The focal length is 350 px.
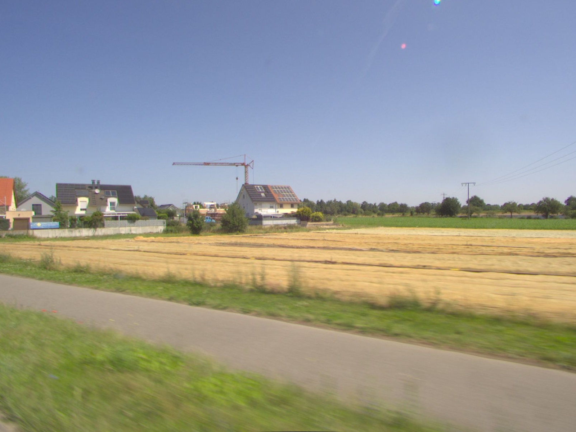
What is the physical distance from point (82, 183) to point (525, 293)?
288 feet

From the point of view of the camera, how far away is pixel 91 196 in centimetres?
7704

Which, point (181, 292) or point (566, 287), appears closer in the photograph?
point (181, 292)

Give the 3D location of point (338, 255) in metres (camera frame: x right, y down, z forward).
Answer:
(3.45, 2.57, 23.74)

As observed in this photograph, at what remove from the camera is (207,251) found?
1127 inches

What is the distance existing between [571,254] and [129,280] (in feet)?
86.8

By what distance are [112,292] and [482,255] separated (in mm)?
21222

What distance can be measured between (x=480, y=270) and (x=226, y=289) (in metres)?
12.3

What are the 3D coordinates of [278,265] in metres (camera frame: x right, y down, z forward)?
(-0.50, 2.46, 18.15)

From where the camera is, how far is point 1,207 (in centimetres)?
6661

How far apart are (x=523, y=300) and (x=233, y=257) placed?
17703 mm

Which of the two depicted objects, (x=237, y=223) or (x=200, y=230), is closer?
(x=200, y=230)

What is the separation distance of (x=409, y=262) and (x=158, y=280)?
12.9 meters

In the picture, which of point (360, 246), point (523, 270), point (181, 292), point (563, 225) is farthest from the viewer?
point (563, 225)

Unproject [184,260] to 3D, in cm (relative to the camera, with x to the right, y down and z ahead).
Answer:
(-596, 247, 2061)

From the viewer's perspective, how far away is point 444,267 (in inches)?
664

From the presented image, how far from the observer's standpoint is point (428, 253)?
24147 mm

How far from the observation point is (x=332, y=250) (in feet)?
92.4

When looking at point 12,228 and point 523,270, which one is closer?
point 523,270

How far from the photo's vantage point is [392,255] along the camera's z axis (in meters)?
24.2

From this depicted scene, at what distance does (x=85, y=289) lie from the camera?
10.4 metres

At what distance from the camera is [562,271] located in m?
14.3

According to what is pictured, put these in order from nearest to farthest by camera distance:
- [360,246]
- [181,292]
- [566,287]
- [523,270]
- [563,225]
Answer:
1. [181,292]
2. [566,287]
3. [523,270]
4. [360,246]
5. [563,225]
